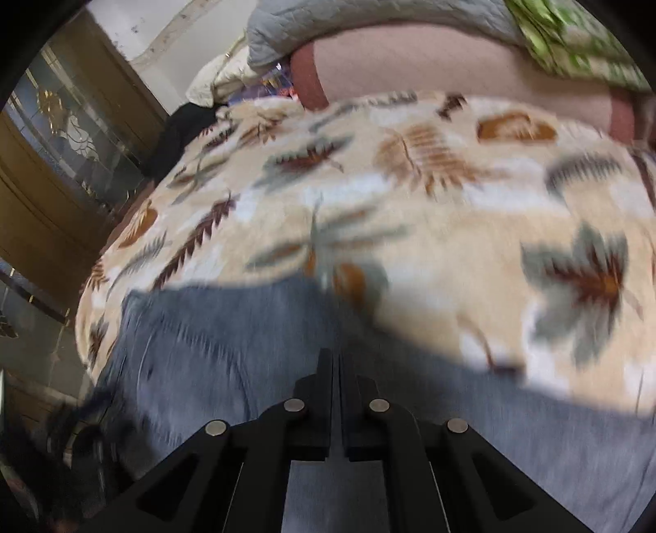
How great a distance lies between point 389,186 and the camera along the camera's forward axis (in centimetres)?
25.4

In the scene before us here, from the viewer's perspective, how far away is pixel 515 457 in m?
0.10

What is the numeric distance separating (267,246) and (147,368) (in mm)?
184

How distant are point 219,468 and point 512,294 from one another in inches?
8.17

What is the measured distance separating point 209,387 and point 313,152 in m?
0.34

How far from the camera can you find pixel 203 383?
0.584ft

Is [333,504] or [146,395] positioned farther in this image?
[146,395]

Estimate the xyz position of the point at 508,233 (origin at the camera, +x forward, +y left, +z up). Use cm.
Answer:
(18.1, -15.8, 5.0)

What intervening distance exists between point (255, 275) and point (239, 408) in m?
0.14

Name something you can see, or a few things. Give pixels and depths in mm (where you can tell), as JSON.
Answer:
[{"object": "wooden glass-fronted cabinet", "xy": [61, 163]}, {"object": "blanket", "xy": [451, 245], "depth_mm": 198}, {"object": "pants", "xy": [204, 349], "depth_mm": 191}]

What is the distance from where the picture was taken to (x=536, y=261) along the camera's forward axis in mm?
161

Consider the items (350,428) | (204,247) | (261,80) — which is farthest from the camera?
(261,80)

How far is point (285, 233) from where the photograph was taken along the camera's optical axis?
0.27 meters

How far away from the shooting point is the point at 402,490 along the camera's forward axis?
38 millimetres

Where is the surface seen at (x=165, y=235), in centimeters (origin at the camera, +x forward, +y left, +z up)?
(36.9, 29.6, 9.6)

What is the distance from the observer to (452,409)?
0.13 metres

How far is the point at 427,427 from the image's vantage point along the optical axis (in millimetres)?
63

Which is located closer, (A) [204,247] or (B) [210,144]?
(A) [204,247]
